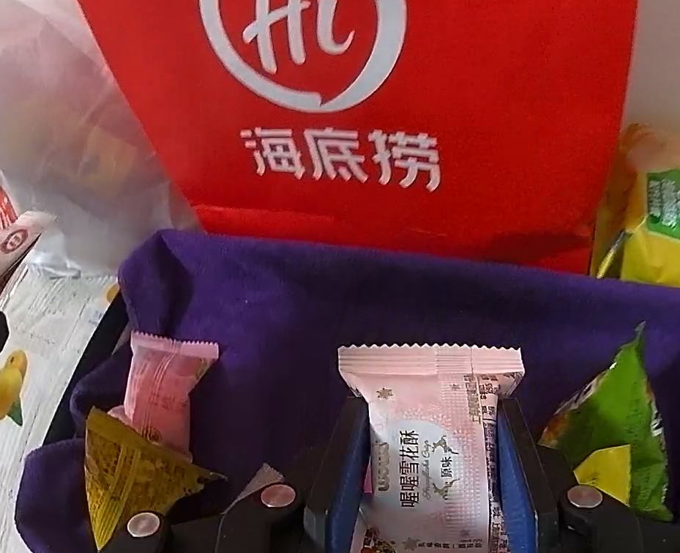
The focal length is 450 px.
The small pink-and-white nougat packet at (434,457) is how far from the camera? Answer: 10.0 centimetres
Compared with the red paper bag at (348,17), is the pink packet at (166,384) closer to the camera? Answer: No
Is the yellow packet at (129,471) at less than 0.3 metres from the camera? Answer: Yes
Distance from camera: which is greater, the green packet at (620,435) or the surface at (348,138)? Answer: The surface at (348,138)
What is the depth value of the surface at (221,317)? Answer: 26.2 centimetres
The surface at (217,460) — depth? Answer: 20.8 centimetres
